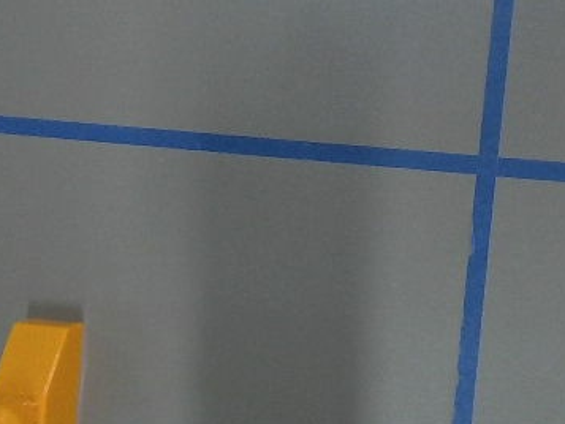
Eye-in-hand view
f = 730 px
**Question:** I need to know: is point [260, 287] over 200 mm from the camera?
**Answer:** Yes.

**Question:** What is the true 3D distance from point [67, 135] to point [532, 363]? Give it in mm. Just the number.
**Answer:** 276

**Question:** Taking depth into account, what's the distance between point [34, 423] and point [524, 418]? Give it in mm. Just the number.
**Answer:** 245

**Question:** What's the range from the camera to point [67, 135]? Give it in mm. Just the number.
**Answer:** 411

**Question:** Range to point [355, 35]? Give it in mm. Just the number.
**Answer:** 382

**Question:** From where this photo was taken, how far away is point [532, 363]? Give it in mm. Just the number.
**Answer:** 366

